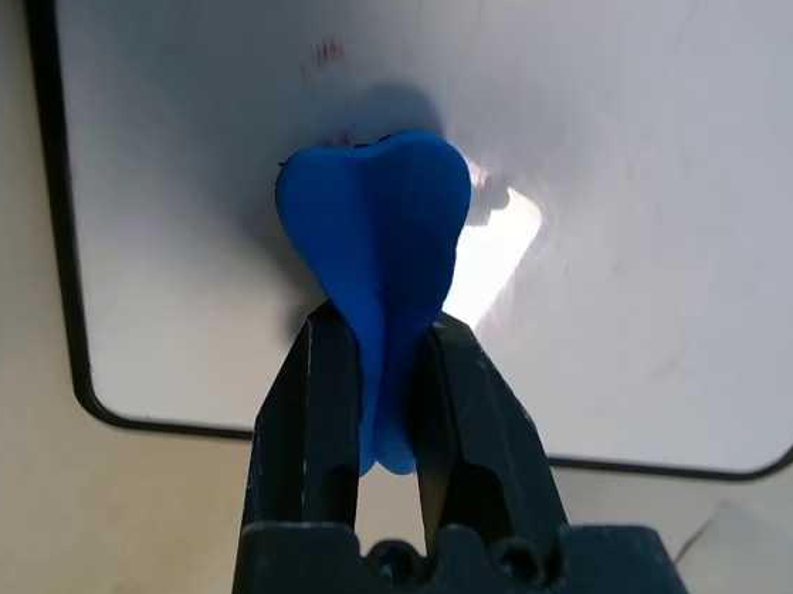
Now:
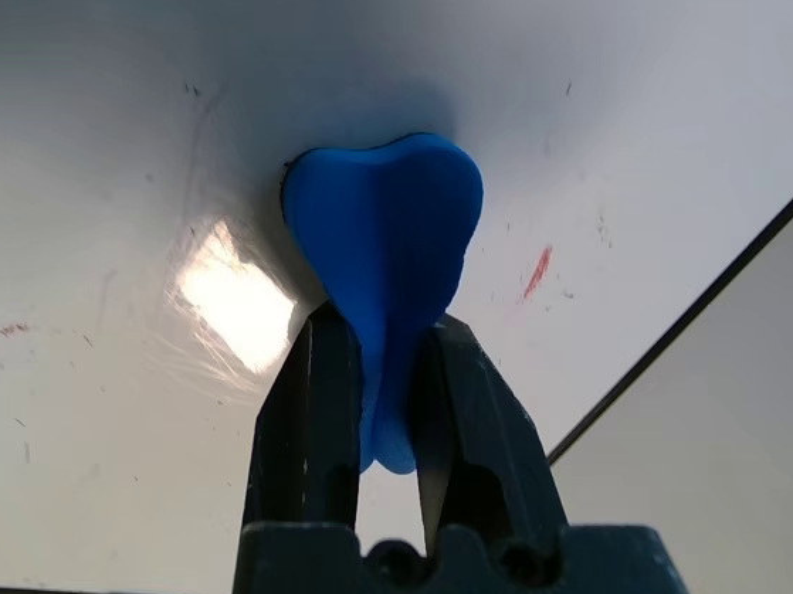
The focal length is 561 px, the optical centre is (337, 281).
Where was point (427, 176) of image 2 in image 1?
moved
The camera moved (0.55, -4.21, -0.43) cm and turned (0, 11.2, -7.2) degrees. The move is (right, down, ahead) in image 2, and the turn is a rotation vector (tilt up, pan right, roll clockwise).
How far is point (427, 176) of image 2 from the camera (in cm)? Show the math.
In image 1: it moved, so can't triangulate
Estimated depth ≈ 9.8 cm
